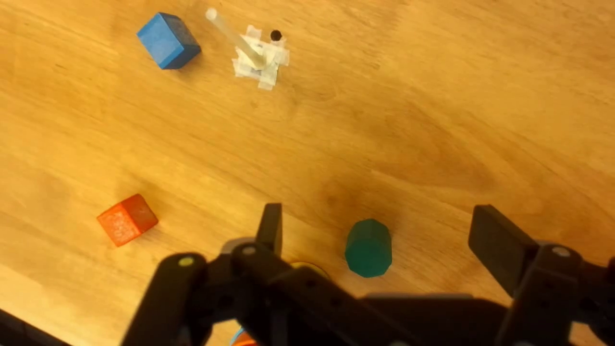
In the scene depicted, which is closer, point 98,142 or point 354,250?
point 354,250

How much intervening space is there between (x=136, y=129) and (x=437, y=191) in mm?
290

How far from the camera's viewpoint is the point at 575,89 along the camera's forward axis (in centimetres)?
26.3

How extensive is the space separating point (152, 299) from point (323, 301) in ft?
0.147

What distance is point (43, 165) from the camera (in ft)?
1.246

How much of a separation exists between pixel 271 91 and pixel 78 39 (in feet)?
0.630

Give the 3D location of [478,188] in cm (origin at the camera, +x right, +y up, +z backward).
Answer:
(14.4, -1.2, -29.8)

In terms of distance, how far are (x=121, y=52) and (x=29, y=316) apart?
14.65 inches

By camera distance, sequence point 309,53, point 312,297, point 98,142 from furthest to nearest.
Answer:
point 98,142, point 309,53, point 312,297

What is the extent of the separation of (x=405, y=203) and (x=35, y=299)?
0.465 m

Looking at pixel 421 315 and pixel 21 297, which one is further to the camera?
pixel 21 297

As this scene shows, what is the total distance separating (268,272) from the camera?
103 mm

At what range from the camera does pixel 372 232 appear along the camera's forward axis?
0.298m

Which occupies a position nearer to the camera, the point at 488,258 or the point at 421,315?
the point at 421,315

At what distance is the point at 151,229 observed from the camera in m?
0.376

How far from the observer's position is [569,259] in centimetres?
11.1

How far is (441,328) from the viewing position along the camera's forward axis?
0.277 ft

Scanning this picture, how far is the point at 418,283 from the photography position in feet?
1.096

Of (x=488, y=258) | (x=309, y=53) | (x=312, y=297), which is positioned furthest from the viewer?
(x=309, y=53)

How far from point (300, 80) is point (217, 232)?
17.5cm

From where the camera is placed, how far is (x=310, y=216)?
336mm

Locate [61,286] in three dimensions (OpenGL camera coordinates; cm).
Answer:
(-29.9, -13.6, -42.7)

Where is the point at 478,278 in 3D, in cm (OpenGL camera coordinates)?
(15.5, -9.4, -32.1)
